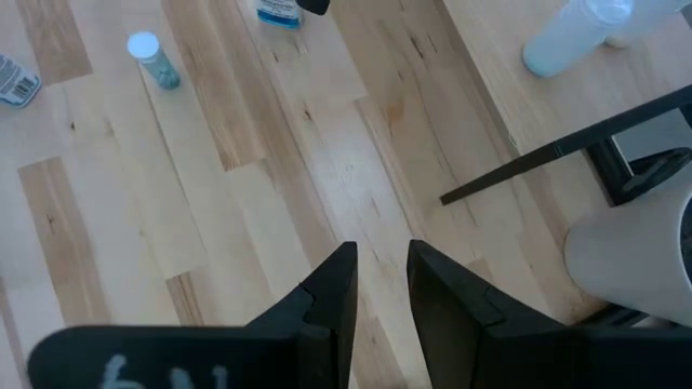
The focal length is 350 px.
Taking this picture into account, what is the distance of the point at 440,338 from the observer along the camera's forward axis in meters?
0.08

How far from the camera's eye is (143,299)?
0.32 meters

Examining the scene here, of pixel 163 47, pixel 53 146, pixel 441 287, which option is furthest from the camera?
pixel 163 47

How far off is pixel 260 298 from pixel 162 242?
108 mm

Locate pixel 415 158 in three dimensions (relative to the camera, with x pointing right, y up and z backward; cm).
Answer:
(7.2, 4.3, -38.7)

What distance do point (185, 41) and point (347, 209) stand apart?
0.25 metres

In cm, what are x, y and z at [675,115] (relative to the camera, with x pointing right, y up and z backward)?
(36.5, 9.3, -39.1)

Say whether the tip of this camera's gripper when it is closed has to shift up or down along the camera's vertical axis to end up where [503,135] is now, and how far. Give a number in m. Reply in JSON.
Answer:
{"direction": "up", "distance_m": 0.063}

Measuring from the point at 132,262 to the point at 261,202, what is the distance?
131 millimetres

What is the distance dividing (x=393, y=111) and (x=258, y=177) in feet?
0.54

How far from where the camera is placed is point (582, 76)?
10.19 inches

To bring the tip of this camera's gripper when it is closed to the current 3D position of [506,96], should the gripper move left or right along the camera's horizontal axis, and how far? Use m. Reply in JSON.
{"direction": "right", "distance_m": 0.100}

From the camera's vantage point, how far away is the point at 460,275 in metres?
0.08

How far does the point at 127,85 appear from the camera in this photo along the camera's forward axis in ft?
1.18

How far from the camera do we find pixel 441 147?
0.39 m

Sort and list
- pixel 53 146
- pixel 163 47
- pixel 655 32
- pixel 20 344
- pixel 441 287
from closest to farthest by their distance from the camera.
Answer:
pixel 441 287
pixel 655 32
pixel 20 344
pixel 53 146
pixel 163 47

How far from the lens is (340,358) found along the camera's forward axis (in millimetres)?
71

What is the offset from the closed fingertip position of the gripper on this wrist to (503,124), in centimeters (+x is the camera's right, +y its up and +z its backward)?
(9.6, 6.9, -13.6)

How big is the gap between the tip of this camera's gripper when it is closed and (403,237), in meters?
0.26

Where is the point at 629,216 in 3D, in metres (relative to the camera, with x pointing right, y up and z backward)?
(0.252, -0.017, -0.315)

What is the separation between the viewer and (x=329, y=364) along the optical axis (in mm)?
58

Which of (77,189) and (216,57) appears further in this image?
(216,57)

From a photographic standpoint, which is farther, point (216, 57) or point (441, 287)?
point (216, 57)

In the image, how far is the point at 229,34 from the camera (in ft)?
1.27

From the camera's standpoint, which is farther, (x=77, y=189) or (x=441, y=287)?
(x=77, y=189)

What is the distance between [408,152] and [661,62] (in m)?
0.22

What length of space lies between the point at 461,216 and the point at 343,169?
13.7cm
